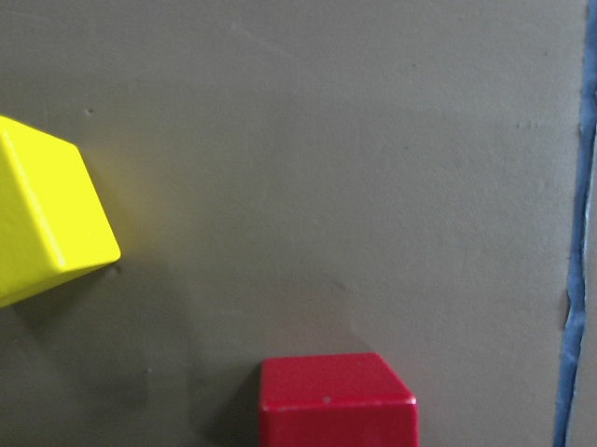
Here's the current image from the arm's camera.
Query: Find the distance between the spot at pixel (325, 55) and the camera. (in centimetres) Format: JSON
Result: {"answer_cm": 18.0}
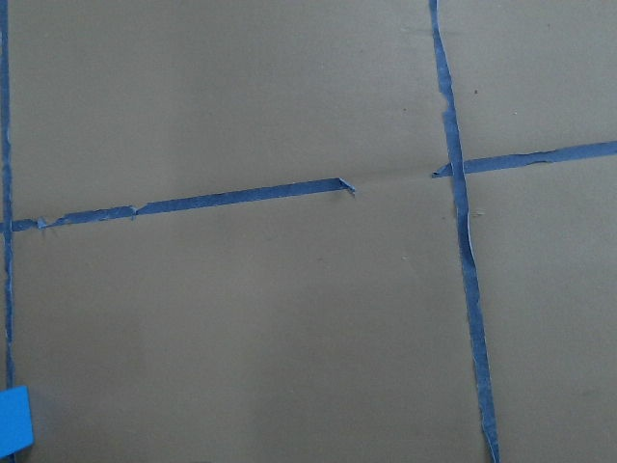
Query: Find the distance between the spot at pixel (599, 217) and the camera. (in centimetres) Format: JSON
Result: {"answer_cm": 31.9}
